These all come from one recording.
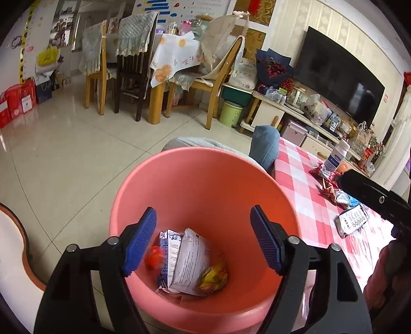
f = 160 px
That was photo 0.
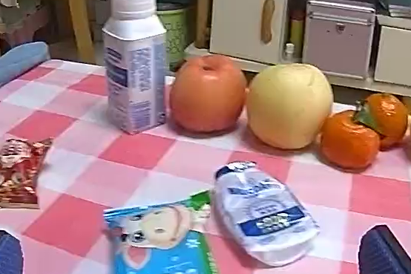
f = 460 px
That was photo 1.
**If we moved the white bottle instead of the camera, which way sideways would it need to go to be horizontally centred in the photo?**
right

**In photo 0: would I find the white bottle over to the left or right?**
right

